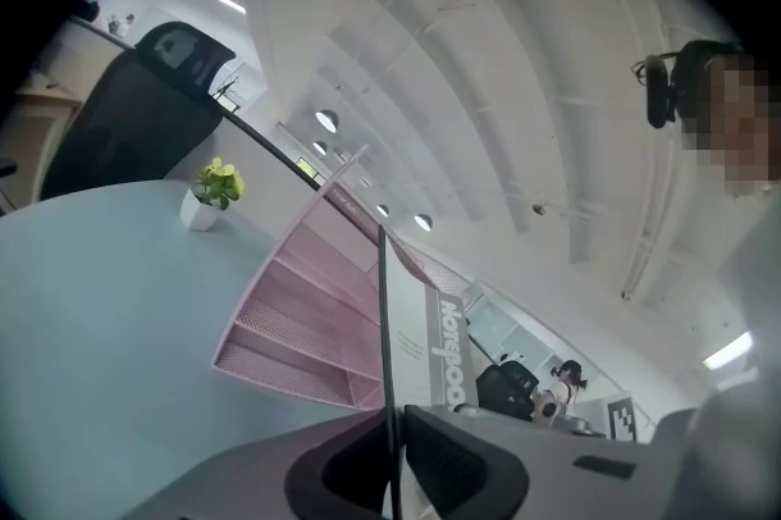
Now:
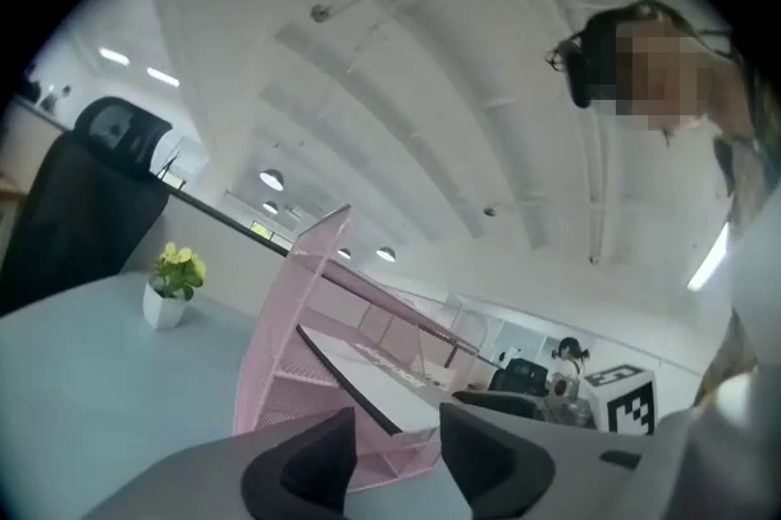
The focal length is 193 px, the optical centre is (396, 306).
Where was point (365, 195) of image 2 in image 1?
[418, 157]
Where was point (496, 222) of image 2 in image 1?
[542, 222]
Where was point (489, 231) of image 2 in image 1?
[533, 229]
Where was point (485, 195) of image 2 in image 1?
[540, 191]
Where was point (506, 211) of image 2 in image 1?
[556, 215]
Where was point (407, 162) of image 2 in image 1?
[470, 134]
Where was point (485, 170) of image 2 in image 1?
[547, 166]
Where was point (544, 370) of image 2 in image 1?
[536, 381]
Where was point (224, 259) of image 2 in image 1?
[262, 184]
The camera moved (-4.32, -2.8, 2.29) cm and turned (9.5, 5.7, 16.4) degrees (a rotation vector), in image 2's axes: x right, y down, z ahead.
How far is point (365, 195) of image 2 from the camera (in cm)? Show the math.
Same point in image 1: (418, 157)
Lens distortion: too large to triangulate
Depth by eye ≈ 417.4 cm
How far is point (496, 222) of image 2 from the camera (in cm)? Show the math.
Same point in image 1: (542, 222)
Lens distortion: too large to triangulate
Depth by eye ≈ 329.7 cm
